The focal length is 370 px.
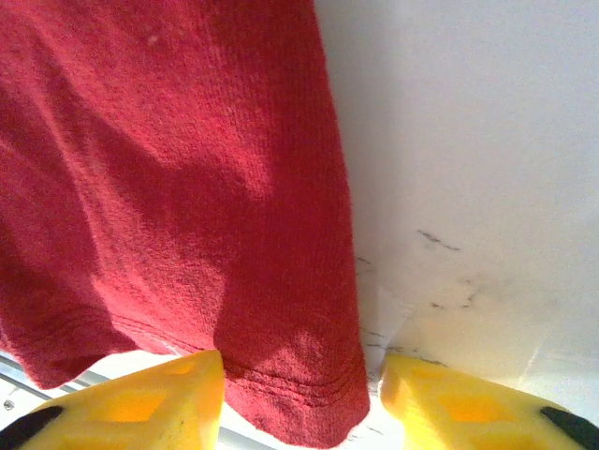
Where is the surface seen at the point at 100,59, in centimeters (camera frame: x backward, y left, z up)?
(-6.5, 3.5, 3.0)

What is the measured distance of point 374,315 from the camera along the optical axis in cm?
8.5

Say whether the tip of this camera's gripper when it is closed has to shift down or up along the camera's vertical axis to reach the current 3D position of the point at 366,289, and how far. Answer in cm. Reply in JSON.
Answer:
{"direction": "up", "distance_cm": 2.3}

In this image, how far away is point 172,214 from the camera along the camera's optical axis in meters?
0.08

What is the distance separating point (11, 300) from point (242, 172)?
0.326ft

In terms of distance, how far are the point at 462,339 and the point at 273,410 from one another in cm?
4.7

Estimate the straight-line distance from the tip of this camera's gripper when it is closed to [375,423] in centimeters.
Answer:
3.2

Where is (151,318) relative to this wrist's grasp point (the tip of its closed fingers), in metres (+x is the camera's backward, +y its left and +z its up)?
(-0.006, 0.041, 0.012)

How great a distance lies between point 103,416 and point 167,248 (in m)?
0.03

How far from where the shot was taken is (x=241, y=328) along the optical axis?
0.08m

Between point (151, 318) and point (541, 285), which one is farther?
point (151, 318)

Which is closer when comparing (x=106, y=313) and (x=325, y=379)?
(x=325, y=379)

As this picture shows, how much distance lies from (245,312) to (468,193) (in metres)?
0.05

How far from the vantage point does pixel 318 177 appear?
2.39 inches

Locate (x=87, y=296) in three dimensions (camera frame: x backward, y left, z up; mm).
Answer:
(-113, 66, -21)

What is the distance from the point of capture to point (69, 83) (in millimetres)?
72

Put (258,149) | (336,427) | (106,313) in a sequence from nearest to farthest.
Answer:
(258,149)
(336,427)
(106,313)

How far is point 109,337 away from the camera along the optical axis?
12.0 cm

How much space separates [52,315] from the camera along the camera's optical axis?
0.383 feet

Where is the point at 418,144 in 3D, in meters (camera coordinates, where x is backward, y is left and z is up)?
(-0.061, -0.020, 0.014)

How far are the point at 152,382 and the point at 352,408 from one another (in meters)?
0.04

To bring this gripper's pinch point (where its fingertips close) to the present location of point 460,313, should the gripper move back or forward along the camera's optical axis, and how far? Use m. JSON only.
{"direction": "back", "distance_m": 0.019}

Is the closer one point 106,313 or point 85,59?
point 85,59

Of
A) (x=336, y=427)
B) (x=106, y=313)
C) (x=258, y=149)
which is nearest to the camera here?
(x=258, y=149)

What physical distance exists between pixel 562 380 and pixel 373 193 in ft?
0.17

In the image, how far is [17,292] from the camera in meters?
0.12

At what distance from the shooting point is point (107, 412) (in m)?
0.07
